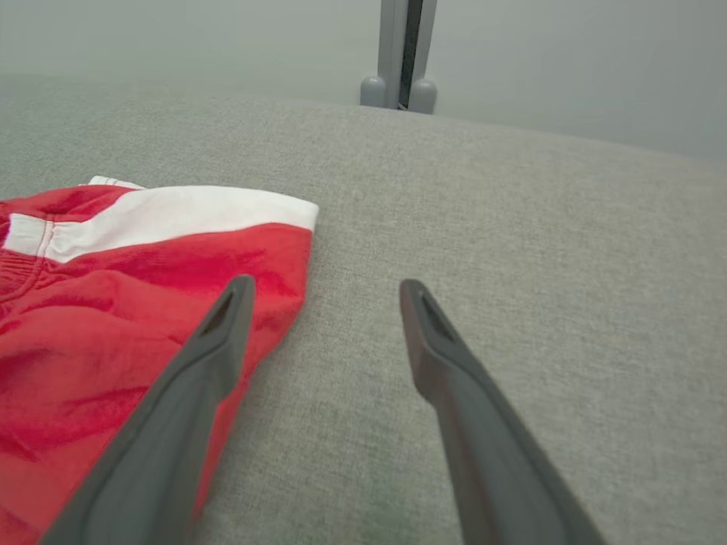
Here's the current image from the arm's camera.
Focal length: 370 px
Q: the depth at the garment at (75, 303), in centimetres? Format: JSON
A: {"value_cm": 13.3}
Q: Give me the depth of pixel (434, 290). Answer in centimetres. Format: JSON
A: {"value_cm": 19.0}
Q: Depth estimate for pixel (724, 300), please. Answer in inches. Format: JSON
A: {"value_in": 7.7}
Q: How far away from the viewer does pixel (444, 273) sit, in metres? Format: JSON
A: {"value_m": 0.196}
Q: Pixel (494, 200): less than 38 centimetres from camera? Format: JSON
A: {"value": true}
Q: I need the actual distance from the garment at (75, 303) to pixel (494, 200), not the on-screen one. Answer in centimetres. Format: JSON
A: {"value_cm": 22.4}
